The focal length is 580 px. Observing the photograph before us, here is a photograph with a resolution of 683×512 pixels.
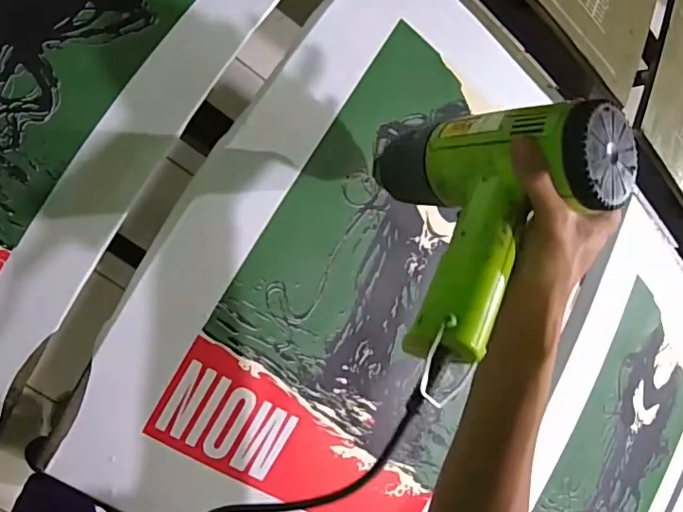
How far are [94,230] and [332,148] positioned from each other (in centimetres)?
23.1

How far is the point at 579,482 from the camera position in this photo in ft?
2.416

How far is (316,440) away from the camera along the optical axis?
53.8 centimetres

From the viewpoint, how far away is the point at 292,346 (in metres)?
0.527

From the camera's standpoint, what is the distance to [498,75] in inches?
25.28

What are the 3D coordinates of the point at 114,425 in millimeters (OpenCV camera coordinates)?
(-192, 142, 451)

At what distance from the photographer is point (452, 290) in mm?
335

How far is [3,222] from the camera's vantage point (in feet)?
1.315

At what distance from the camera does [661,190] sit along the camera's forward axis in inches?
35.16

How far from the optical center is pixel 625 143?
34.1cm

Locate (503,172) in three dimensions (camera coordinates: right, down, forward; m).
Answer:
(0.104, -0.055, 0.365)

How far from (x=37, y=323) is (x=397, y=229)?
0.343 meters

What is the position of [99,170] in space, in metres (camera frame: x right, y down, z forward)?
(-0.193, -0.070, 0.436)

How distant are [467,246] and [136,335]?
0.279m

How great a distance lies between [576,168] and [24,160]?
39.8cm

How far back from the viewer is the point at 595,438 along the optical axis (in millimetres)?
748
